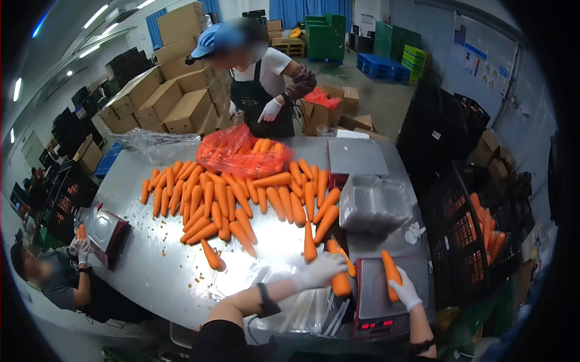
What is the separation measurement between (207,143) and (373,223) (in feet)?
3.006

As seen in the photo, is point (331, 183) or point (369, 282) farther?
point (331, 183)

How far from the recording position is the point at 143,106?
1032mm

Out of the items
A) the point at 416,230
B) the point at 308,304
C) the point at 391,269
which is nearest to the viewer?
the point at 391,269

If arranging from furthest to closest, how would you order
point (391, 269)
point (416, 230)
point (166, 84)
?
1. point (166, 84)
2. point (416, 230)
3. point (391, 269)

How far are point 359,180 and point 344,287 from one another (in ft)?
1.341

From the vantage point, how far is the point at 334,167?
0.827 meters

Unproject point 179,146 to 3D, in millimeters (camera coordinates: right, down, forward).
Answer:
(-701, -226, 1144)

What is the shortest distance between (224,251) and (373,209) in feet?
2.065

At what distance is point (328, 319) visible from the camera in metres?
0.516

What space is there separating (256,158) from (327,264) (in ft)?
2.077

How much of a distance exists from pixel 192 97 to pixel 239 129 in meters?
0.694

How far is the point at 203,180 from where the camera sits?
34.92 inches

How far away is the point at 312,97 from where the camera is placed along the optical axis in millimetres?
1951

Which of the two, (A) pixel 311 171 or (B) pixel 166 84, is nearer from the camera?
(A) pixel 311 171

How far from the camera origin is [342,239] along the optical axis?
0.721 metres

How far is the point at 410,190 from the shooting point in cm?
84.2

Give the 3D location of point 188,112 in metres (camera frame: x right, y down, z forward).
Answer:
(-0.658, -0.471, 1.151)

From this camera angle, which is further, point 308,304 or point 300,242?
point 300,242

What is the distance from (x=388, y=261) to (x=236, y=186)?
0.720 metres

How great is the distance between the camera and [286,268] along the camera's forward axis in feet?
2.133

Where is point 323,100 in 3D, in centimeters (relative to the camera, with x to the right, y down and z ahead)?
(51.1, -91.4, 199.8)

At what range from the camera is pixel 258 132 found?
3.646ft
